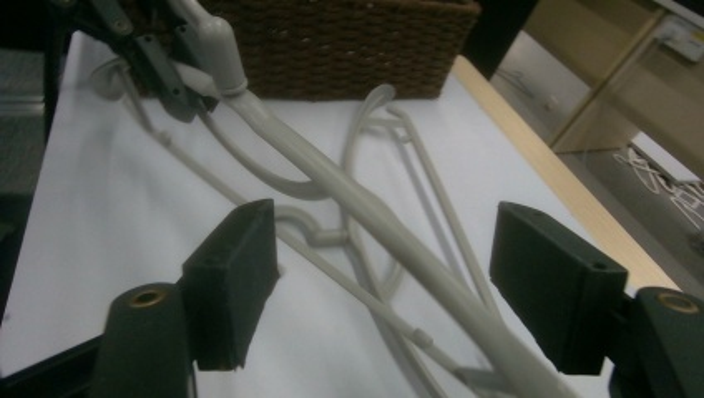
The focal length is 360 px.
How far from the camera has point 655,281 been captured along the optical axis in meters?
0.393

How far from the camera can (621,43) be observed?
1439mm

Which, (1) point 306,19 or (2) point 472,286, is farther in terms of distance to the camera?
(1) point 306,19

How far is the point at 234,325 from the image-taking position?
2.68 inches

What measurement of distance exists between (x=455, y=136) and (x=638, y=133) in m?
2.208

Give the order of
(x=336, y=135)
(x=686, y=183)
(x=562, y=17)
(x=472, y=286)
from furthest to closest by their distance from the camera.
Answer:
(x=686, y=183) > (x=562, y=17) > (x=336, y=135) > (x=472, y=286)

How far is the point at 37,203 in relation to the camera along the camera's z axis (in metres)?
0.264

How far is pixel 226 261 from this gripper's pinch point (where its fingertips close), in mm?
56

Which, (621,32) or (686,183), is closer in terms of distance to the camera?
(621,32)

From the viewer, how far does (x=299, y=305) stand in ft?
0.862

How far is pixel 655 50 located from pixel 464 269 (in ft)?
5.231

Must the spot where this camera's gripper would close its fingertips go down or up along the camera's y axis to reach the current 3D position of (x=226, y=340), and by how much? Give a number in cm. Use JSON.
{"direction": "down", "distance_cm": 2.0}

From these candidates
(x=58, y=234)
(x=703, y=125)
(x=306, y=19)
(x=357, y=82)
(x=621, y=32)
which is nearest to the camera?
(x=58, y=234)

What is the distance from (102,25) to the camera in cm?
17.1

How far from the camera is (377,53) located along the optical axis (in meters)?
0.415

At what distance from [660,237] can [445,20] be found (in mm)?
1740

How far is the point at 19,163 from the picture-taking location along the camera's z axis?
3.565 ft

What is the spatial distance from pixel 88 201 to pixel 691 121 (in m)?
1.787

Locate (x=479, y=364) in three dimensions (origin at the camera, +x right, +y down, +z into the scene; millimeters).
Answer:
(95, 123, 266)

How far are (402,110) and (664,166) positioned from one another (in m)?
2.248

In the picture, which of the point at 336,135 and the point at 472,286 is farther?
the point at 336,135

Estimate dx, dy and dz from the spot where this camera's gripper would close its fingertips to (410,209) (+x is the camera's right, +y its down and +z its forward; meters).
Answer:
(0.049, 0.004, 0.240)

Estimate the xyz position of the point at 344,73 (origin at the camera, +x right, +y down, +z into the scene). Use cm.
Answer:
(-0.8, -14.5, 41.7)

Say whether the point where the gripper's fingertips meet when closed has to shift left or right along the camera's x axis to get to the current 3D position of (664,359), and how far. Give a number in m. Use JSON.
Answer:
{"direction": "right", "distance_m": 0.035}

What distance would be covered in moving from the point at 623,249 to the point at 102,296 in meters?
0.510

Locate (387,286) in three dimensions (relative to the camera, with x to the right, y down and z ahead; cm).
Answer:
(2.9, 7.0, 28.8)

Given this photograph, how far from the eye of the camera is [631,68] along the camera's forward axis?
1.437 m
